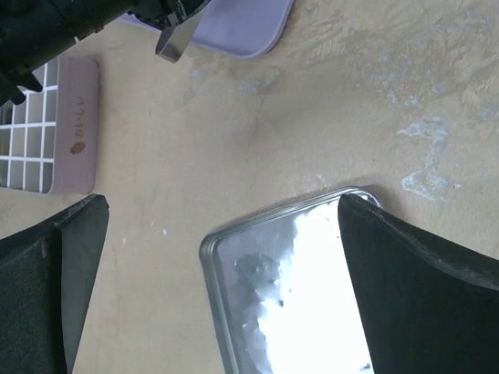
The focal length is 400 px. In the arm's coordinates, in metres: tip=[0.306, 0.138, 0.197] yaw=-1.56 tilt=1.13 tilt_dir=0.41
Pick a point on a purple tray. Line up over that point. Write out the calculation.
Purple tray: pixel (246, 13)
Spot straight below the gripper: (385, 199)
Error right in the picture ≈ -0.117 m
Error up in the picture ≈ 0.175 m
Picture right, in the arm's axes = (cos(yaw), sin(yaw)) = (cos(-1.56), sin(-1.56)) = (0.011, -1.000)
Picture up, in the arm's axes = (-sin(yaw), cos(yaw)) = (1.000, 0.011)
Move = error right · picture right + error up · picture up = -0.117 · (0.011, -1.000) + 0.175 · (1.000, 0.011) = (0.174, 0.119) m
New position = tip + move = (0.306, 0.138) + (0.174, 0.119) = (0.480, 0.257) m
Distance to move = √(0.174² + 0.119²) = 0.211 m
Lined up to begin with (within 0.02 m)? 0.211 ≥ 0.02, so no
